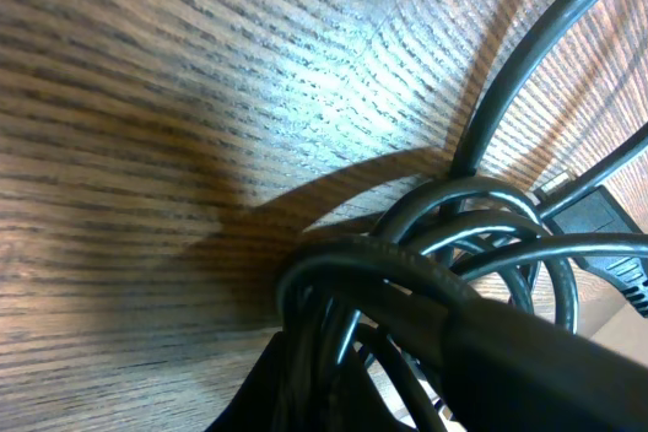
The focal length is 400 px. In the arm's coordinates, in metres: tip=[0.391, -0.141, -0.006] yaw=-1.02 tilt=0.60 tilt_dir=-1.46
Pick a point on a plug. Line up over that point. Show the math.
Plug: at (595, 215)
Where the gripper would land: (287, 323)
Gap right in the picture ≈ 0.122 m
Gap up in the picture ≈ -0.007 m, after correcting for the viewing angle (in raw pixels, the point is above the landing spot)
Picture right, in the arm's axes = (cos(yaw), sin(yaw)) = (cos(-1.02), sin(-1.02)) = (0.523, -0.852)
Picture up, in the arm's axes = (-sin(yaw), cos(yaw)) = (0.852, 0.523)
Move = gap right × picture right + gap up × picture up = 0.122 × (0.523, -0.852) + (-0.007) × (0.852, 0.523) = (0.058, -0.108) m
New position = tip + move = (0.391, -0.141) + (0.058, -0.108) = (0.449, -0.249) m
Length of the move = √(0.058² + (-0.108)²) = 0.123 m
Lined up before the move (within 0.02 m)? 0.123 ≥ 0.02, so no
